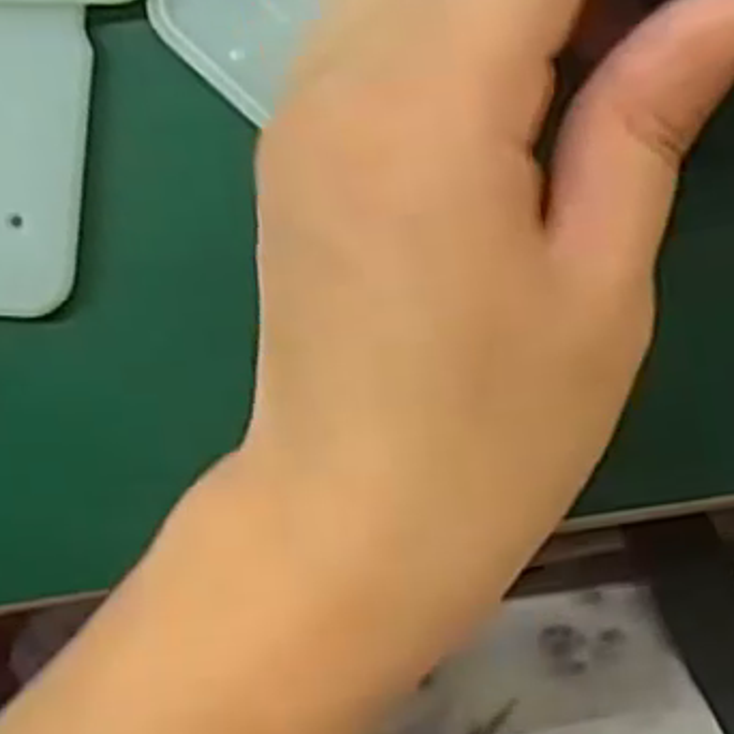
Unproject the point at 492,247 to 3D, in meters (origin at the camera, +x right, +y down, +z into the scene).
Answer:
(0.017, -0.016, 0.165)

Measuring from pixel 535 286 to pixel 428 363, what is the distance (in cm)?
1.9

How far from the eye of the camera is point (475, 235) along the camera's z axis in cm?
16.4

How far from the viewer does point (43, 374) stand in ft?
0.81

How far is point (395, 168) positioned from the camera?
16.0cm

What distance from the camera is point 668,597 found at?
1.018 feet

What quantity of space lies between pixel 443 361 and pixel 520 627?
18.0 cm

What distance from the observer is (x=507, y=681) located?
31.2 cm

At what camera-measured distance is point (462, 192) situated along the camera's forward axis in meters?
0.16

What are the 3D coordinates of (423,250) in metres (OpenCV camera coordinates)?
(0.008, -0.015, 0.162)

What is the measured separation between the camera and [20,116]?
235 millimetres

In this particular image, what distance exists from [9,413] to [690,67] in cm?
14.8

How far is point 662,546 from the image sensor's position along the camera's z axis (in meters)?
0.32

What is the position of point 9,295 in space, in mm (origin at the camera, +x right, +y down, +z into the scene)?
(-68, -13, 239)

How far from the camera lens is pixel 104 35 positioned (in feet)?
0.77
